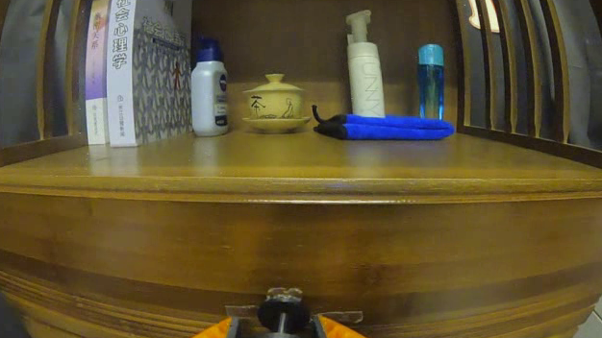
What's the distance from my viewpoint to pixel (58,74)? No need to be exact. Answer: About 26 cm.
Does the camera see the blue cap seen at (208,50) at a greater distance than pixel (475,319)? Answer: Yes.
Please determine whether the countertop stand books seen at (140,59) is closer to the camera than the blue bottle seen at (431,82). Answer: Yes.
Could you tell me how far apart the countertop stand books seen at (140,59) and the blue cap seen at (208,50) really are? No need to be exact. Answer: About 9 cm.
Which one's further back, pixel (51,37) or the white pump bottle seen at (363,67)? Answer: The white pump bottle seen at (363,67).
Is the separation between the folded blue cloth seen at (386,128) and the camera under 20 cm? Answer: No.
